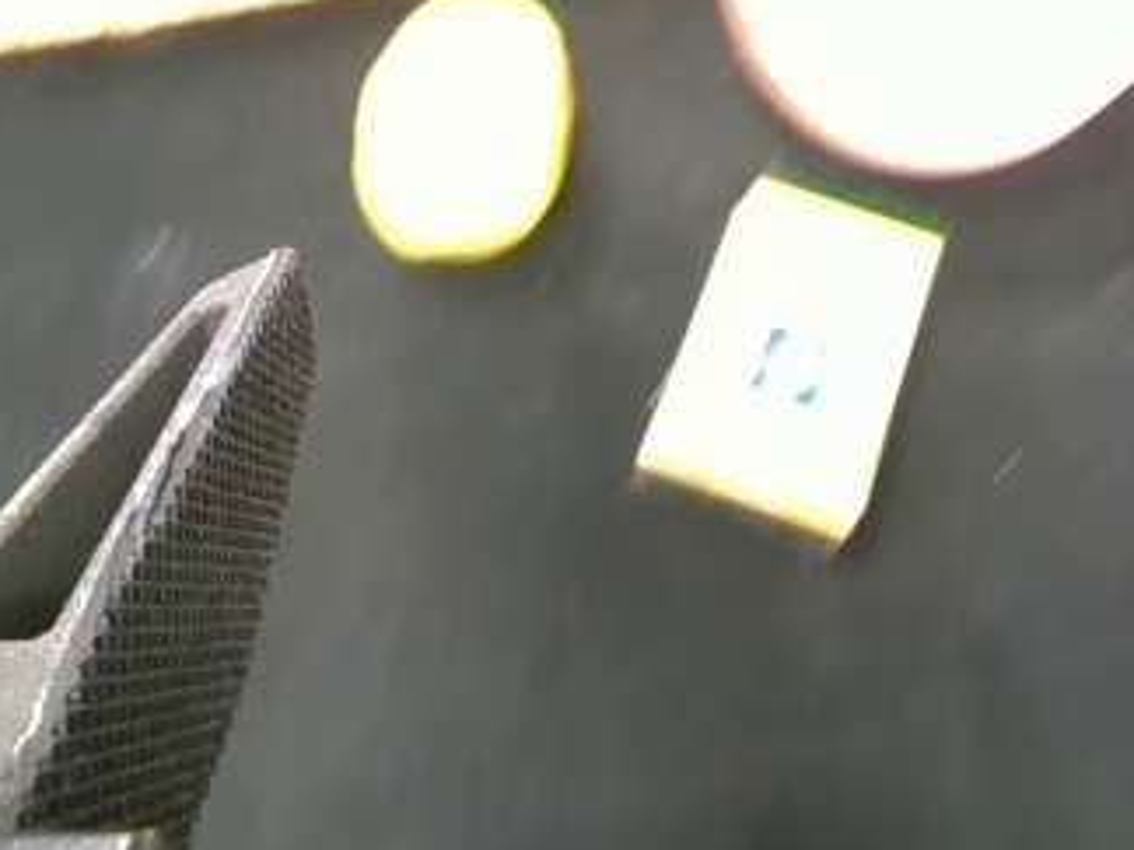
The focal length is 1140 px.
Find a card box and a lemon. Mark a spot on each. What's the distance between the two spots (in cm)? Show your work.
Card box: pixel (789, 358), depth ≈ 31.7 cm
Lemon: pixel (463, 120), depth ≈ 33.2 cm
Offset in the image plane ≈ 11.6 cm
Depth offset = 33.2 - 31.7 = 1.5 cm
Straight-line distance = sqrt(offset in the image plane^2 + depth offset^2) = sqrt(11.6^2 + 1.5^2) = 11.7 cm
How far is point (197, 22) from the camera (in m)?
0.39
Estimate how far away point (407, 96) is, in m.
0.33
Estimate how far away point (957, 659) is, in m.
0.29
